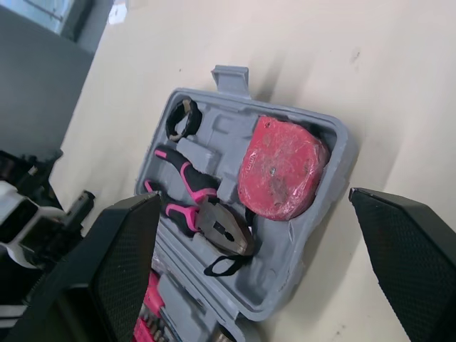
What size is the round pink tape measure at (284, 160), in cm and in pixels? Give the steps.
True size ≈ 5.8 cm
Edges: (264, 216), (298, 125)
Size in the image = sqrt((298 - 264)^2 + (216 - 125)^2) = 97 px
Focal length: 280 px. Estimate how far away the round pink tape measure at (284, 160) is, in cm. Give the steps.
Distance from the camera = focal length * true size / size in the image = 280 * 5.8 / 97 = 16.7 cm
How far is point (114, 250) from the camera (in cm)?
6.3
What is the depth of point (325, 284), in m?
0.156
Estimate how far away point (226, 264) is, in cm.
19.1
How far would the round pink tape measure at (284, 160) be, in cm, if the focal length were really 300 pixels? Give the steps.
Distance from the camera = focal length * true size / size in the image = 300 * 5.8 / 97 = 17.9 cm
